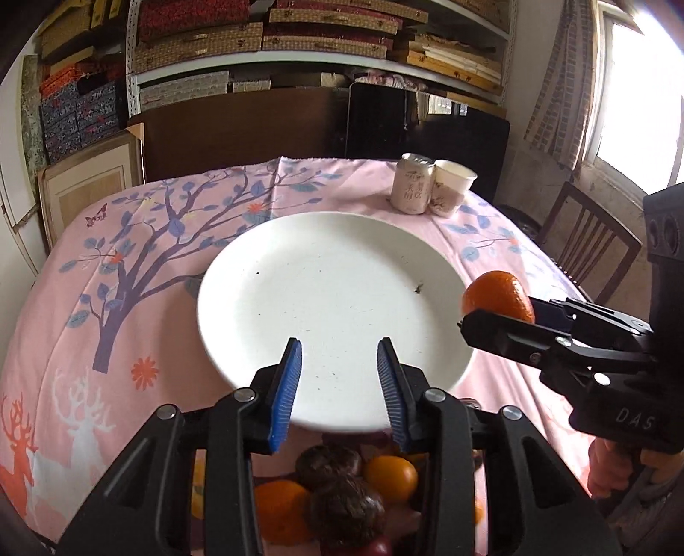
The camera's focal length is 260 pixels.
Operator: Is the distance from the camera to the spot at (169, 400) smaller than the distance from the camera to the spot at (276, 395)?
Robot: nope
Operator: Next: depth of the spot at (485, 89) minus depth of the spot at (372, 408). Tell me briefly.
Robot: By about 78.2 centimetres.
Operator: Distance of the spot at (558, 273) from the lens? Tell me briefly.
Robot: About 32.4 centimetres from the camera.
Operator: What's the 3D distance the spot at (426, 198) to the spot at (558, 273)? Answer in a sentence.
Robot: I get 26.3 centimetres.
